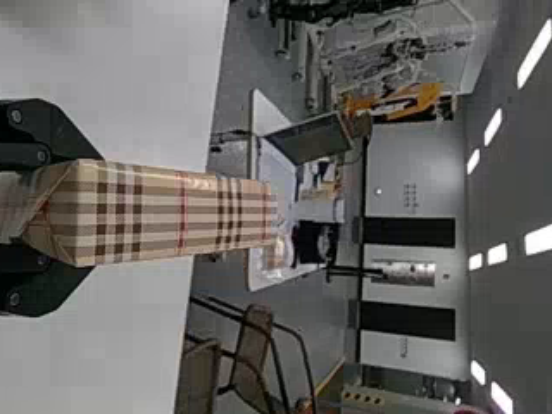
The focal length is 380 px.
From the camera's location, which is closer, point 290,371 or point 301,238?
point 301,238

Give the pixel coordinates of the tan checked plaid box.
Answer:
[169, 216]

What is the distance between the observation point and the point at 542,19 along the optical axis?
15.457 ft

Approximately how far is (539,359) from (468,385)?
15.359 ft

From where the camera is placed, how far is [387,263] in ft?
31.626

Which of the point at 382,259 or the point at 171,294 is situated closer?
the point at 171,294

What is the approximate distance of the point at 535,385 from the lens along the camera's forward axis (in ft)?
15.466

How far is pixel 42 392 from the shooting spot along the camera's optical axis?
31.4cm

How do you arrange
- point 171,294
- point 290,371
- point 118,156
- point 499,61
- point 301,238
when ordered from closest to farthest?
point 118,156 → point 171,294 → point 301,238 → point 290,371 → point 499,61

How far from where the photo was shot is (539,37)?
4697 millimetres

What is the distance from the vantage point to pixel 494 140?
6.970m

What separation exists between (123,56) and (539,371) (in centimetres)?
573.8

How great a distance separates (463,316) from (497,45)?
5.818 metres

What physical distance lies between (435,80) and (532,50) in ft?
4.006

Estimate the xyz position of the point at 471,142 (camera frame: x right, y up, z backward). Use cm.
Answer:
(443.2, 147.5, -872.1)

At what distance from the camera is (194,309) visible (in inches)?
87.47

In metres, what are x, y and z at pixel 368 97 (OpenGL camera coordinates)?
(1.527, 1.833, -6.328)

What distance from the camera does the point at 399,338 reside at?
914.6cm
